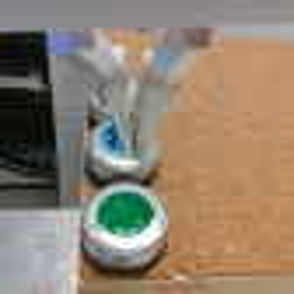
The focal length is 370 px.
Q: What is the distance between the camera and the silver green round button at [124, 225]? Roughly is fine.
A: 0.28 meters
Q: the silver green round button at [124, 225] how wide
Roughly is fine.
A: 0.06 meters
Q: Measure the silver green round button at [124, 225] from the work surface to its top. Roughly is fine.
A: 0.04 meters
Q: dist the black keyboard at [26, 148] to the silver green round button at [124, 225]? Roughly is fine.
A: 1.67 meters
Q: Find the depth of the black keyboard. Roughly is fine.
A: 1.84 meters
